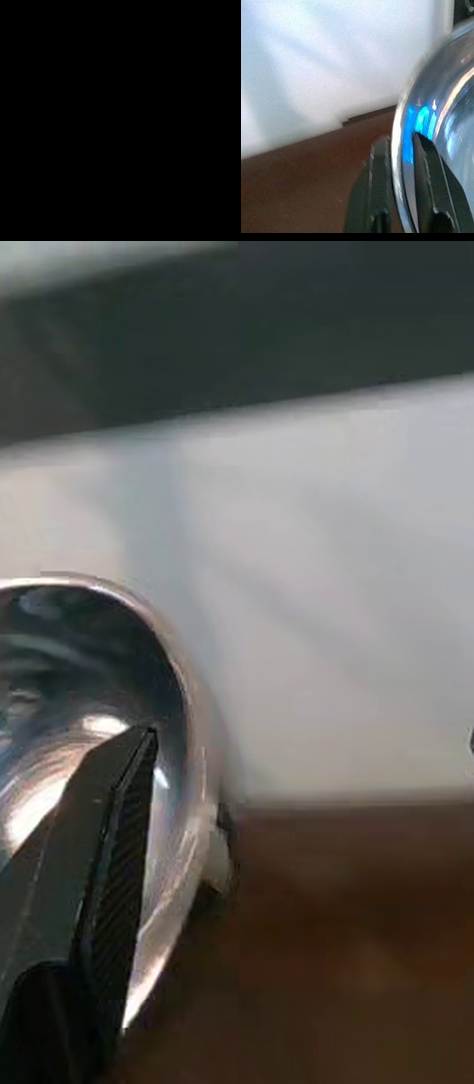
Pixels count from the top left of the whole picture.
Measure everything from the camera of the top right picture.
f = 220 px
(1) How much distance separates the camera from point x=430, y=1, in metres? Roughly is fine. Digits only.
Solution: 0.71
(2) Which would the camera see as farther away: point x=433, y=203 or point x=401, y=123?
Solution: point x=401, y=123
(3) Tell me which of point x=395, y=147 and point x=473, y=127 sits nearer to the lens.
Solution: point x=395, y=147
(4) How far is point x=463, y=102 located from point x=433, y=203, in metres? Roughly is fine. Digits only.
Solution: 0.09
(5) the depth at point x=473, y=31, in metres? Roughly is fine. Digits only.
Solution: 0.11
